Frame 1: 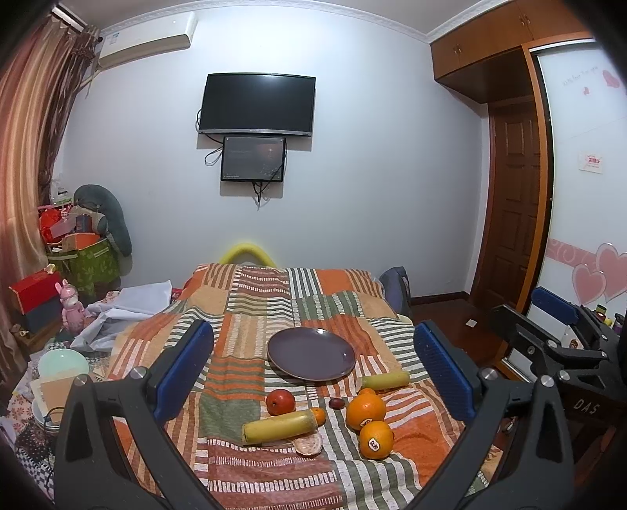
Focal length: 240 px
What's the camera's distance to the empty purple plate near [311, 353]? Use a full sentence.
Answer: From where the picture was taken, the empty purple plate near [311, 353] is about 0.505 metres away.
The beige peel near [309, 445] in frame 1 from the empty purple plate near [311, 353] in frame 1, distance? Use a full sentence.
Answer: The Euclidean distance from the beige peel near [309, 445] in frame 1 to the empty purple plate near [311, 353] in frame 1 measures 0.250 metres.
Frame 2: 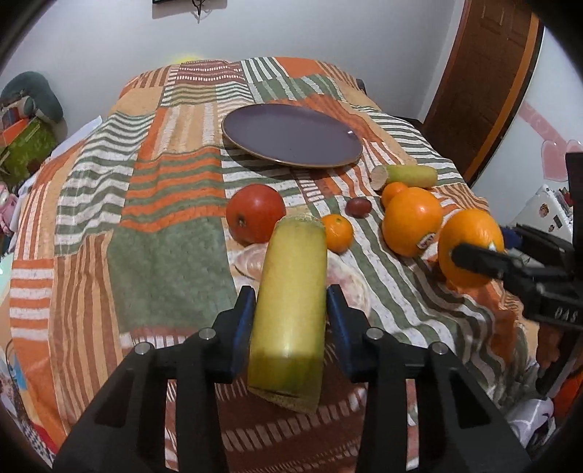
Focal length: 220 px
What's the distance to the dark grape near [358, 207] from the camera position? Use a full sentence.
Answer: By my estimate, the dark grape near [358, 207] is 0.211 metres from the camera.
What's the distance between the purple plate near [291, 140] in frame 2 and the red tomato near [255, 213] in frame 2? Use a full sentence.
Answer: The distance from the purple plate near [291, 140] in frame 2 to the red tomato near [255, 213] in frame 2 is 0.167 metres.
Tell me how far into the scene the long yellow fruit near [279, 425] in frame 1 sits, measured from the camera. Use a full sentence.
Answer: The distance between the lens and the long yellow fruit near [279, 425] in frame 1 is 0.272 metres.
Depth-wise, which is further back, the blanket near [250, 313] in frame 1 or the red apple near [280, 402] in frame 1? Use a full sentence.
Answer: Of the blanket near [250, 313] in frame 1 and the red apple near [280, 402] in frame 1, the one farther from the camera is the blanket.
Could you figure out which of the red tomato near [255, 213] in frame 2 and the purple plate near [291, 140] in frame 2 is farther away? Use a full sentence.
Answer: When the red tomato near [255, 213] in frame 2 and the purple plate near [291, 140] in frame 2 are compared by camera distance, the farther is the purple plate.
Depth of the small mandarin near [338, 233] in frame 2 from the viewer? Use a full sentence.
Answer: The depth of the small mandarin near [338, 233] in frame 2 is 0.176 metres.
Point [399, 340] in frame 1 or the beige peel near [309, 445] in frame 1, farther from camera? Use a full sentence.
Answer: Given point [399, 340] in frame 1 and the beige peel near [309, 445] in frame 1, the farther one from the lens is point [399, 340] in frame 1.
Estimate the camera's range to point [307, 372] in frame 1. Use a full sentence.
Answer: The z-distance from the camera to point [307, 372] in frame 1 is 0.439 metres.
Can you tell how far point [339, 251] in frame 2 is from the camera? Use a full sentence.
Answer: Seen from the camera, point [339, 251] in frame 2 lies at a depth of 0.181 metres.
